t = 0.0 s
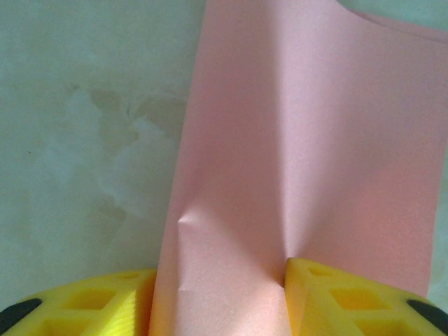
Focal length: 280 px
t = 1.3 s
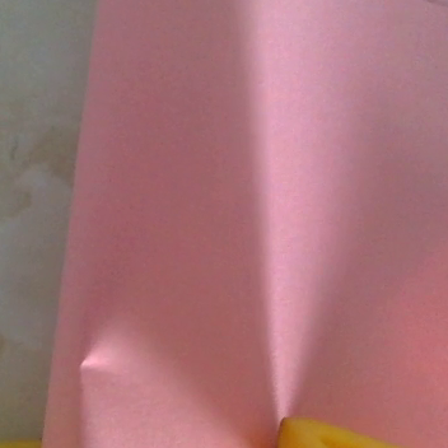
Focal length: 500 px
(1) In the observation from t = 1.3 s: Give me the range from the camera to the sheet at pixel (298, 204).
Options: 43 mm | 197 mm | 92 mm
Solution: 92 mm
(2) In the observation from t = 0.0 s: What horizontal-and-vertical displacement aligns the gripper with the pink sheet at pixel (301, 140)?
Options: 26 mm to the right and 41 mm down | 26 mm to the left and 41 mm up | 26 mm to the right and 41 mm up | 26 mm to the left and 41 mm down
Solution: 26 mm to the right and 41 mm up
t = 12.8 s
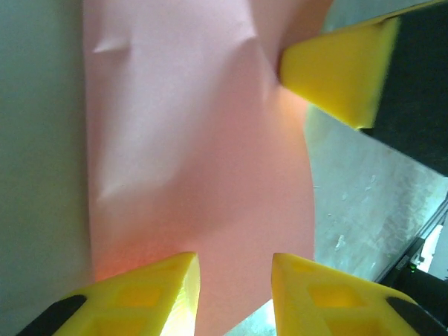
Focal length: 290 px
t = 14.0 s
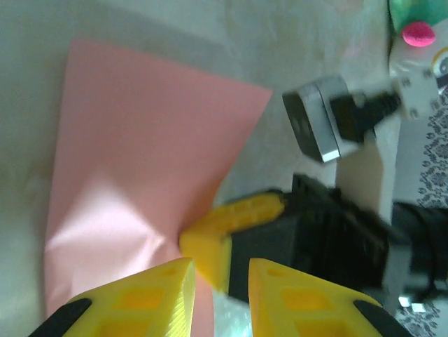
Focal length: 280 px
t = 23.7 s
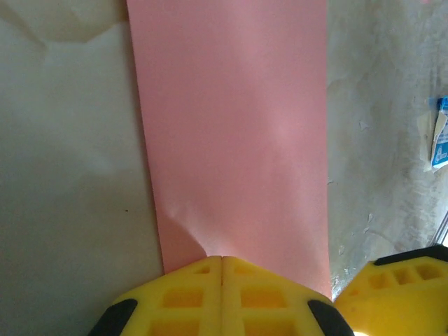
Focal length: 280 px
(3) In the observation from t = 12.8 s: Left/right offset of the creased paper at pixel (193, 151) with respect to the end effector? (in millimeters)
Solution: 14 mm to the left
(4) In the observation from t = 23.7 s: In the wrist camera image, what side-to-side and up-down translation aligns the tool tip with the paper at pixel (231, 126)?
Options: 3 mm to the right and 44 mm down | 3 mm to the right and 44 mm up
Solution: 3 mm to the right and 44 mm up
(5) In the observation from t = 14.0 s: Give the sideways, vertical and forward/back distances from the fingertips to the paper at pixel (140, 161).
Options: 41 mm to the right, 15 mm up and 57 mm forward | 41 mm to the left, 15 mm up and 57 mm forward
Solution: 41 mm to the left, 15 mm up and 57 mm forward
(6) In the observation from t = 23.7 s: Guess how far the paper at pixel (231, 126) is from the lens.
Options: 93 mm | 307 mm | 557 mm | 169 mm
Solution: 93 mm
